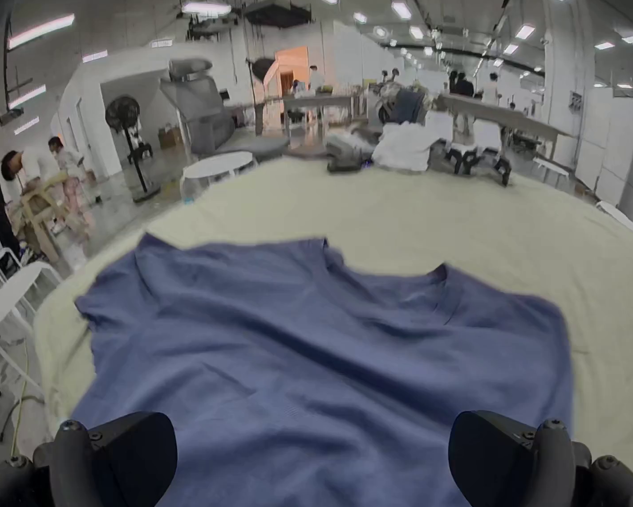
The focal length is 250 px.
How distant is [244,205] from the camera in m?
0.480

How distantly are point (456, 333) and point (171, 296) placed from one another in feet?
0.929

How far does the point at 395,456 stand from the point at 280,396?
0.093 meters

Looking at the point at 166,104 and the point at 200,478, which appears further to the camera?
the point at 166,104

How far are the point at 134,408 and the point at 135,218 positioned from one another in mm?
2234

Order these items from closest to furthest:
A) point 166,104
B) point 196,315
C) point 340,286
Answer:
1. point 196,315
2. point 340,286
3. point 166,104

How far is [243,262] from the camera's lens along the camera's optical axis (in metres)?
0.297

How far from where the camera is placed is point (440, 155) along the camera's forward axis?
683 millimetres

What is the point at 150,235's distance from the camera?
326mm

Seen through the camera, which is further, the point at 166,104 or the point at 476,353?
the point at 166,104

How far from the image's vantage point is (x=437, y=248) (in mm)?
321

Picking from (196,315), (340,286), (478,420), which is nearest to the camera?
(478,420)

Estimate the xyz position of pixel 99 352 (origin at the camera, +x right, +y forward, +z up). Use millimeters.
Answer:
(-221, 178, -91)

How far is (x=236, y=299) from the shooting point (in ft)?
0.788

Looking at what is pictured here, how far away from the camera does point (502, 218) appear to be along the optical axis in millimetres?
410

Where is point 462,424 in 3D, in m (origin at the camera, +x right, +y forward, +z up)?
(0.054, 0.067, -0.060)

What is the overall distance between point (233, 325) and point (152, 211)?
2.186m

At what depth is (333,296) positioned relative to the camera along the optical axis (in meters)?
0.253

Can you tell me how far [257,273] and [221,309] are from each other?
0.068m

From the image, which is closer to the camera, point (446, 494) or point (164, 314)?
point (446, 494)

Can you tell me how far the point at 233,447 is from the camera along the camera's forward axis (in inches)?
4.91

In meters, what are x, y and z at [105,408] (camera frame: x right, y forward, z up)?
(-0.179, 0.133, -0.122)

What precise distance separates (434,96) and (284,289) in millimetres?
2170
